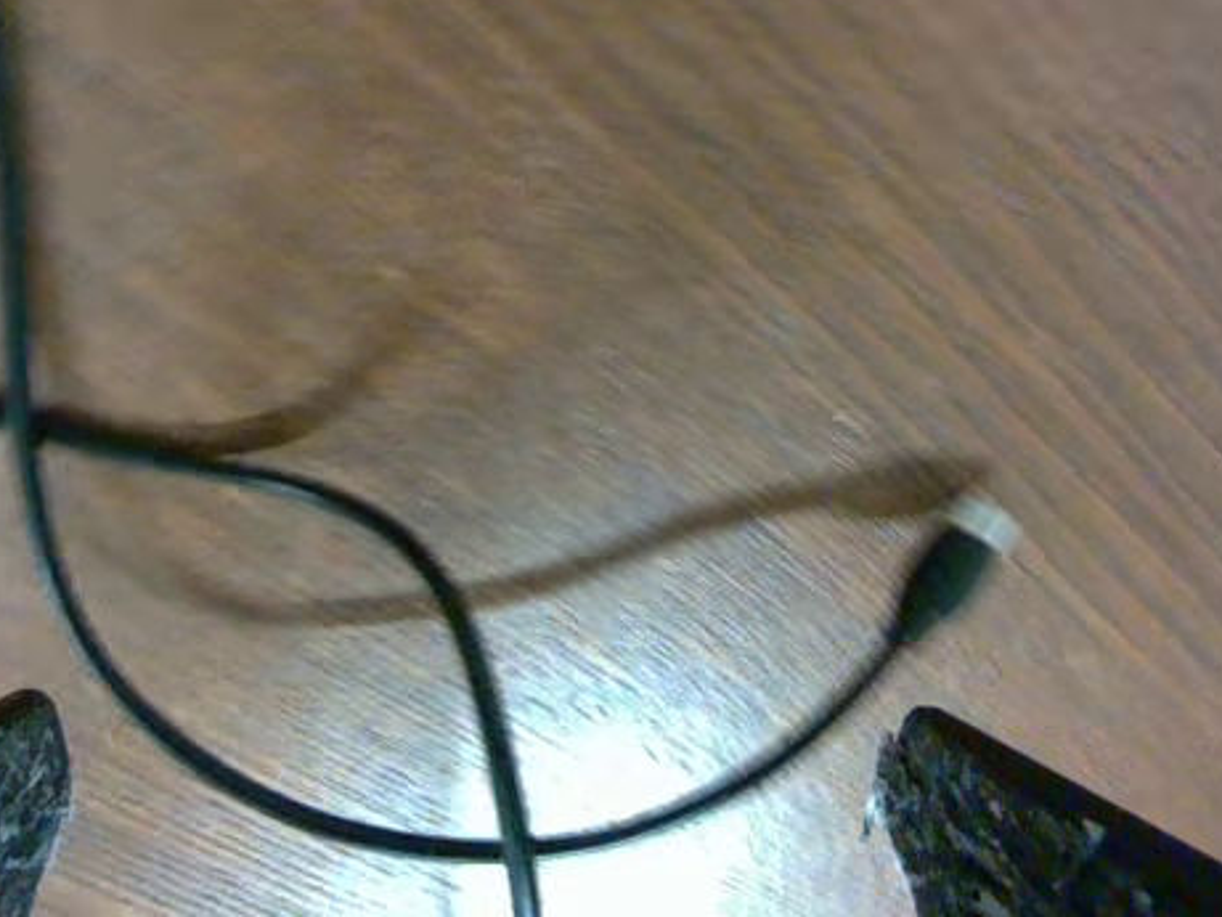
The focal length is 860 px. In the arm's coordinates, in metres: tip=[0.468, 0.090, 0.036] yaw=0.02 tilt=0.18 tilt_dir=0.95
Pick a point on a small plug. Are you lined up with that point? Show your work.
Small plug: at (979, 534)
Going straight down, the gripper lands at: (459, 564)
Gap right in the image ≈ 0.088 m
Gap up in the image ≈ 0.002 m
Image right, in the arm's axes = (cos(yaw), sin(yaw)) = (cos(0.02), sin(0.02)) = (1.000, 0.020)
Image up, in the arm's axes = (-sin(yaw), cos(yaw)) = (-0.020, 1.000)
Move = gap right · image right + gap up · image up = 0.088 · (1.000, 0.020) + 0.002 · (-0.020, 1.000) = (0.088, 0.004) m
Goal = tip + move = (0.468, 0.090) + (0.088, 0.004) = (0.556, 0.094) m
Distance to move = √(0.088² + 0.004²) = 0.088 m
Lined up (within 0.02 m)? 0.088 ≥ 0.02, so no
